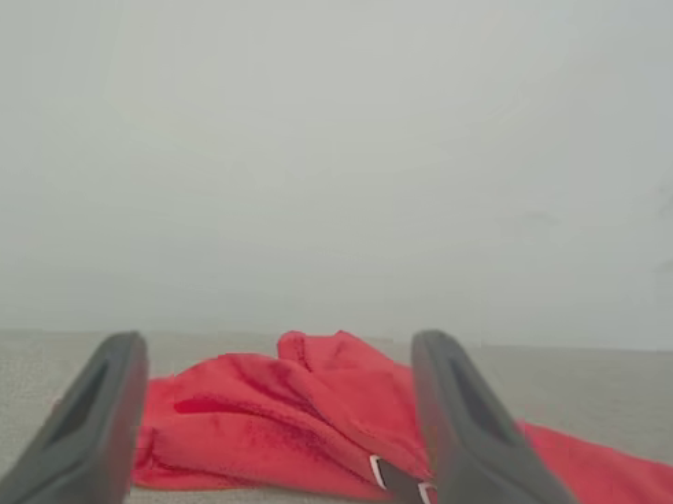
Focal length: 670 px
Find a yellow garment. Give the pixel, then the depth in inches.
No yellow garment visible

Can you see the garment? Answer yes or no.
Yes

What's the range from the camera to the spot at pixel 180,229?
25.6 in

